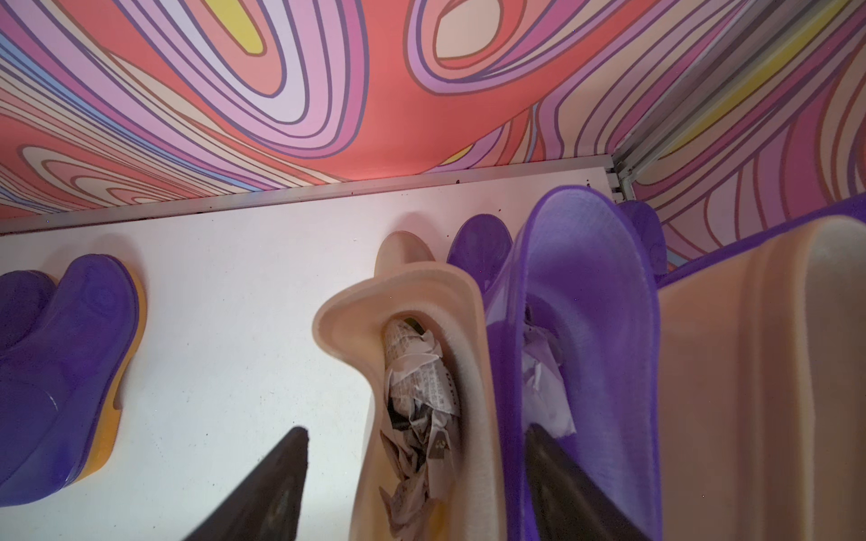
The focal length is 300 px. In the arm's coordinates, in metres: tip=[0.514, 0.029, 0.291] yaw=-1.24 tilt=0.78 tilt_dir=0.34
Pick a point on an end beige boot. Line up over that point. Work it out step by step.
End beige boot: pixel (346, 307)
Spot straight below the gripper: (420, 412)
Error right in the picture ≈ -0.030 m
Error up in the picture ≈ 0.043 m
Picture right, in the arm's axes = (cos(yaw), sin(yaw)) = (cos(-1.24), sin(-1.24)) = (0.325, -0.946)
Picture up, in the arm's axes = (-sin(yaw), cos(yaw)) = (0.946, 0.325)
Move = error right × picture right + error up × picture up = -0.030 × (0.325, -0.946) + 0.043 × (0.946, 0.325) = (0.031, 0.042) m
New position = tip + move = (0.514, 0.029) + (0.031, 0.042) = (0.545, 0.071) m
Distance to move = √(0.031² + 0.042²) = 0.052 m
Lined up before the move (within 0.02 m)? 0.052 ≥ 0.02, so no
